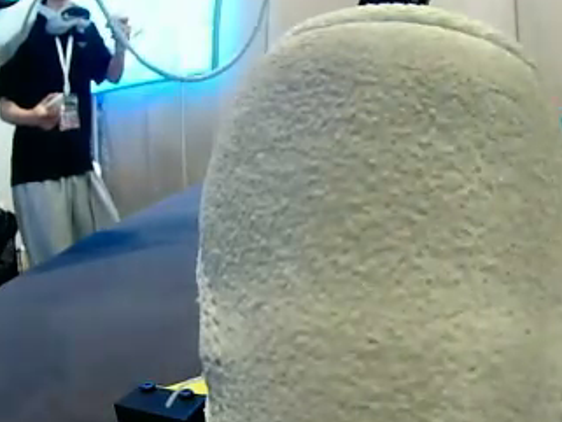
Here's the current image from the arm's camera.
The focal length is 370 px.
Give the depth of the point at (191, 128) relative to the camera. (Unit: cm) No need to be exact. 204
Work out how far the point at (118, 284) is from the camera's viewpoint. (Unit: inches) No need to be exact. 11
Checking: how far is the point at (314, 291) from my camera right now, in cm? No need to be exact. 5
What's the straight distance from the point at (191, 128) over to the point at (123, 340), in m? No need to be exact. 1.96
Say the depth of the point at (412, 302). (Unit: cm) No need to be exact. 4
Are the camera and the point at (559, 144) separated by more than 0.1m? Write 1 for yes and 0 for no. 0
